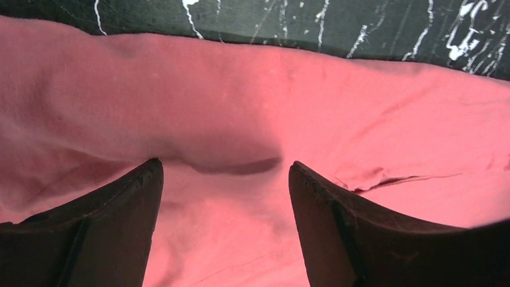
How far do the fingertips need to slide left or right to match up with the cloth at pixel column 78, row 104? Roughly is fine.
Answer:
The left/right gap between the gripper fingers and the cloth at pixel column 78, row 104 measures 6 centimetres left.
